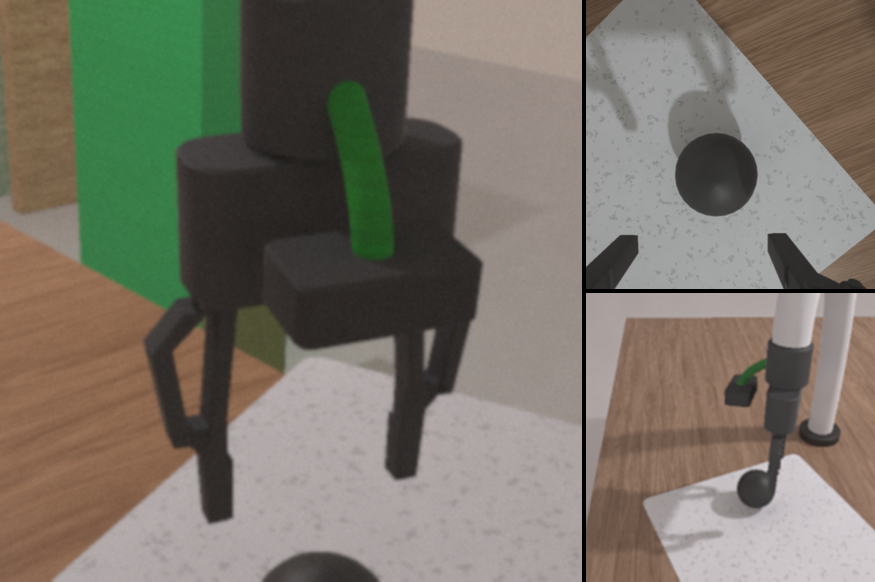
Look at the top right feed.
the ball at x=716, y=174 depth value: 13.9 centimetres
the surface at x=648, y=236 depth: 21.0 centimetres
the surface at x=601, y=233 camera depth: 20.9 centimetres
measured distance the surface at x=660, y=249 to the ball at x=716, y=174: 13.2 centimetres
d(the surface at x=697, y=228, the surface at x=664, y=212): 3.8 centimetres
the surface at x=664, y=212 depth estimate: 20.9 centimetres
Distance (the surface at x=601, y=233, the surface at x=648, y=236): 5.0 centimetres
